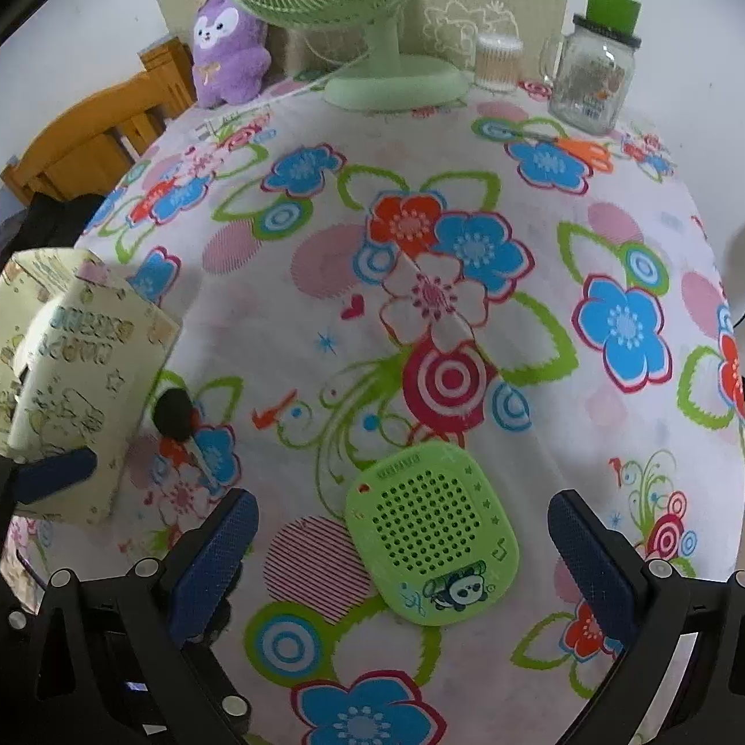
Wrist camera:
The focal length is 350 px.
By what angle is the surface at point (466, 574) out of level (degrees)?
1
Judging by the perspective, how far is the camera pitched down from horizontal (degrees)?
68
